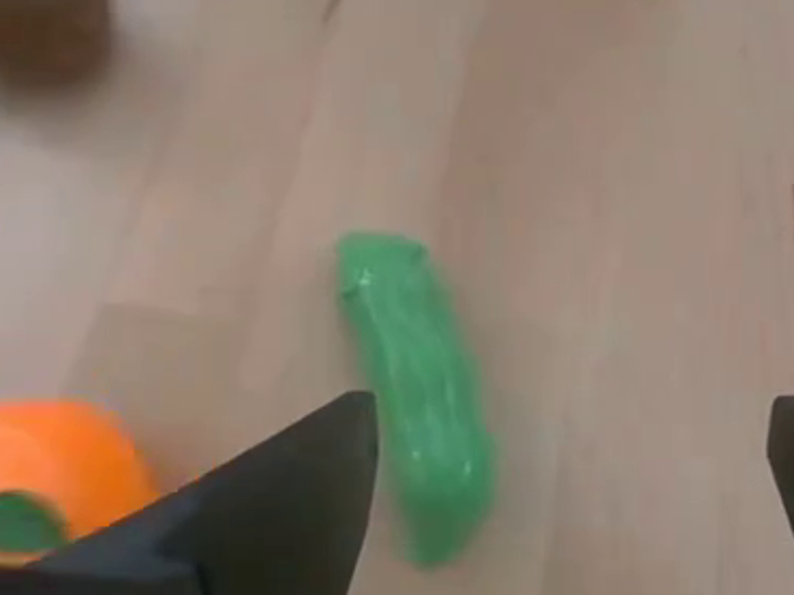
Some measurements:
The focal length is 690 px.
gripper lateral delta to the green pod:
31 mm to the left
forward distance from fingertips along the gripper's pointing direction to the green pod:
66 mm
